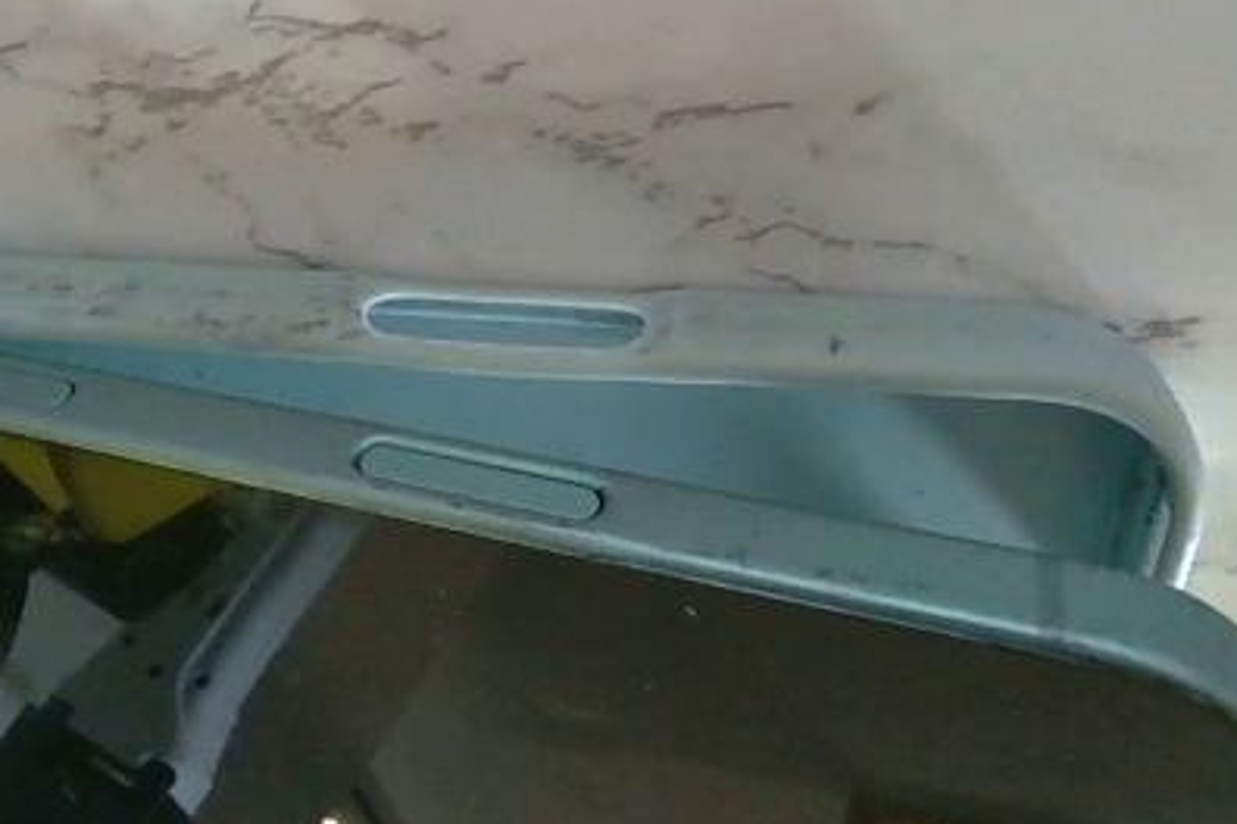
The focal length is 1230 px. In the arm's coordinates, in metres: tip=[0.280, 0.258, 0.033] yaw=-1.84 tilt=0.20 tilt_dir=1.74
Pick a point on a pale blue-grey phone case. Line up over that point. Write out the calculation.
Pale blue-grey phone case: pixel (463, 316)
Where the gripper would land: (531, 724)
Gap right in the image: about -0.010 m
Gap up in the image: about 0.023 m
Image right, in the arm's axes = (cos(yaw), sin(yaw)) = (cos(-1.84), sin(-1.84)) = (-0.266, -0.964)
Image up, in the arm's axes = (-sin(yaw), cos(yaw)) = (0.964, -0.266)
Move = gap right * image right + gap up * image up = -0.010 * (-0.266, -0.964) + 0.023 * (0.964, -0.266) = (0.025, 0.004) m
Goal = tip + move = (0.280, 0.258) + (0.025, 0.004) = (0.305, 0.262) m
Length of the move = sqrt(0.025^2 + 0.004^2) = 0.025 m
Lined up already (within 0.02 m)? 0.025 >= 0.02, so no
